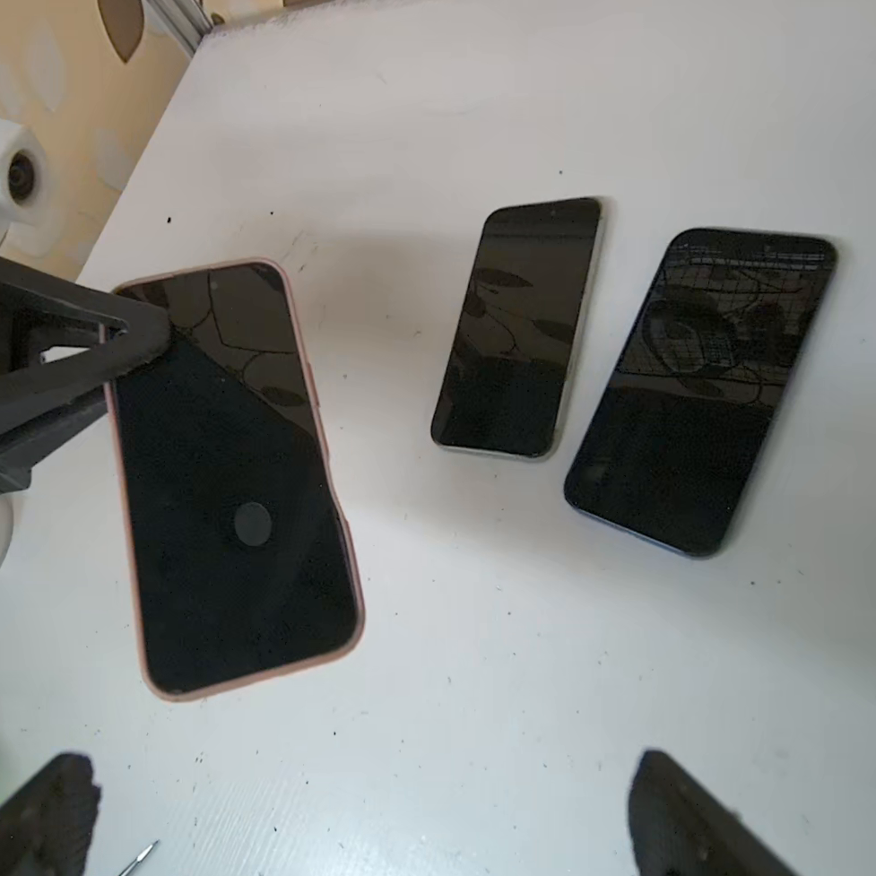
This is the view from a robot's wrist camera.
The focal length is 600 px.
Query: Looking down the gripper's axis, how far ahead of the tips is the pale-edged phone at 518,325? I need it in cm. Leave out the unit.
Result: 26.4
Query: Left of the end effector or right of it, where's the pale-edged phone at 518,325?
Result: right
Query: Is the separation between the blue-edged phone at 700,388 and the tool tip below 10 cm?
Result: No
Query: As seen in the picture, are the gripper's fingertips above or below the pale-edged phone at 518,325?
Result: Below
